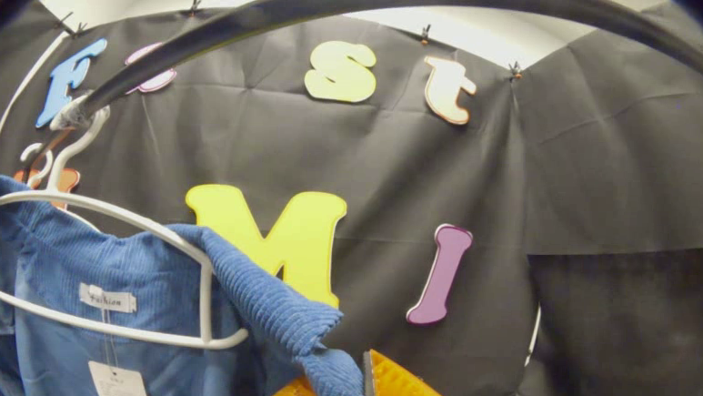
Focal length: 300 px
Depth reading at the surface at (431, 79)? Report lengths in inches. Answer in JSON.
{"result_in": 32.1}
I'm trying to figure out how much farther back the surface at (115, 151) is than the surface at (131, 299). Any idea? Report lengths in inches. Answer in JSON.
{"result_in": 15.0}
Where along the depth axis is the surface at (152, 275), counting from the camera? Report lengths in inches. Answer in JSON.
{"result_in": 5.8}
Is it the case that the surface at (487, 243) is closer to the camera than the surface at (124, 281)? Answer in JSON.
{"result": false}
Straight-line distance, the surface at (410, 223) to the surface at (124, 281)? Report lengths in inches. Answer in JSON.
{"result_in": 23.7}
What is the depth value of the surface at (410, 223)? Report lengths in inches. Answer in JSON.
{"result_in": 26.3}
